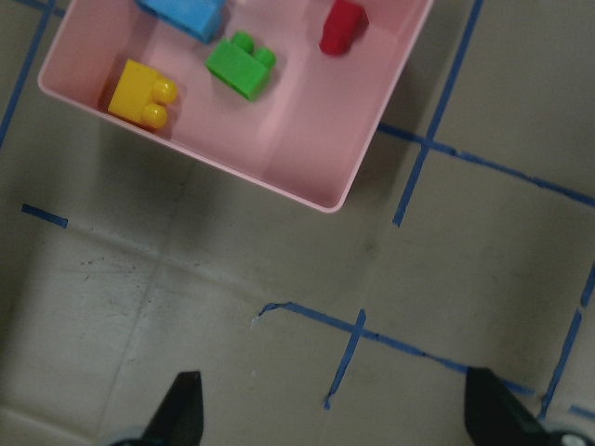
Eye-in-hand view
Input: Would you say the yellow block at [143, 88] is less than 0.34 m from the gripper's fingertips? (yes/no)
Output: No.
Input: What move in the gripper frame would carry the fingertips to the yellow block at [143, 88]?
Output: Left 0.188 m, up 0.172 m, forward 0.347 m.
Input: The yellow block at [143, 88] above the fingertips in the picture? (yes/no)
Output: Yes.
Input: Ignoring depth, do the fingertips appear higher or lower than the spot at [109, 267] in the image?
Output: Lower.
